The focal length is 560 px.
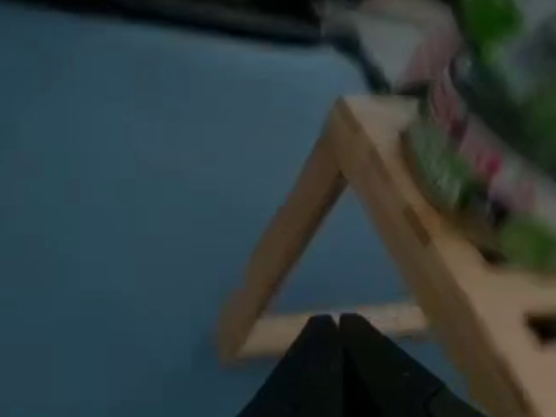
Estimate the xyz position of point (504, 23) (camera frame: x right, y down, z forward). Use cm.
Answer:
(5.9, -4.8, 14.8)

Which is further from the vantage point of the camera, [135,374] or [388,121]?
[135,374]

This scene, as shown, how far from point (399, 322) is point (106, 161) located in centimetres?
22.4

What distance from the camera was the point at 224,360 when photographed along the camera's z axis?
0.308m

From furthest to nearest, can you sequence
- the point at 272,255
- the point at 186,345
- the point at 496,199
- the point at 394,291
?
the point at 394,291 > the point at 186,345 > the point at 272,255 > the point at 496,199

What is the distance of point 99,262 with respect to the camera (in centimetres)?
32.2

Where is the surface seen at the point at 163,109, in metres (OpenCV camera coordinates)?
(-0.088, -0.076, 0.438)

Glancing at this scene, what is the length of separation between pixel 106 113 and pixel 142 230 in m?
0.112

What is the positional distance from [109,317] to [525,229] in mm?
219

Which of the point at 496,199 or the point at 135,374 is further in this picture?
the point at 135,374

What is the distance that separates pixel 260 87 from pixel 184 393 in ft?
1.003

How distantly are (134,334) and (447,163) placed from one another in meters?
0.199

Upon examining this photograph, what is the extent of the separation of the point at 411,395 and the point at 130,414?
0.755ft

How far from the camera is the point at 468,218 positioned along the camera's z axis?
171 mm

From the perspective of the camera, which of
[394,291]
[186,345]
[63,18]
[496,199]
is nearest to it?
[496,199]

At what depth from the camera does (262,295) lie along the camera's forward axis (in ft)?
0.877

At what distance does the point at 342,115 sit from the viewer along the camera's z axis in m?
0.206

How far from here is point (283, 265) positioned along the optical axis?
0.827 feet

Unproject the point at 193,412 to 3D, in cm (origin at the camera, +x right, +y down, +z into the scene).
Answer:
(-4.3, 10.5, 28.1)

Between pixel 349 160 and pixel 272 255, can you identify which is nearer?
pixel 349 160

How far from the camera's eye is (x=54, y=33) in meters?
0.452

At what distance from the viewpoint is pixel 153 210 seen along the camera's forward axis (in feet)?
1.197

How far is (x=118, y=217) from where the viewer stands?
1.145ft
